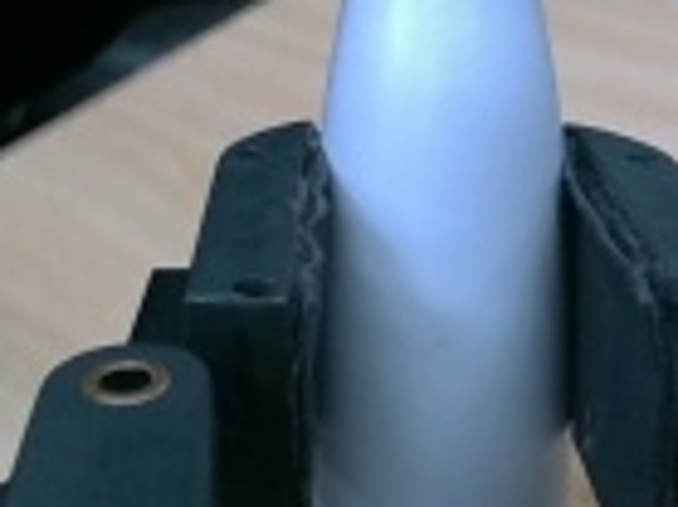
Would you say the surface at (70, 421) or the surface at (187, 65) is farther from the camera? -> the surface at (187, 65)
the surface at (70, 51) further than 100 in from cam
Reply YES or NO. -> NO
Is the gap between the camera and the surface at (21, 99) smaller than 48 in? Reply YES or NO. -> NO
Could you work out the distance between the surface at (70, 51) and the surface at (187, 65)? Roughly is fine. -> 44 in
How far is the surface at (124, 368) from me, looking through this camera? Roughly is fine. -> 3 in
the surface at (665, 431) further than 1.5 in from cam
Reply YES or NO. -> YES
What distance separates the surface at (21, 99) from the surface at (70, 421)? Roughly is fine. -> 62 in
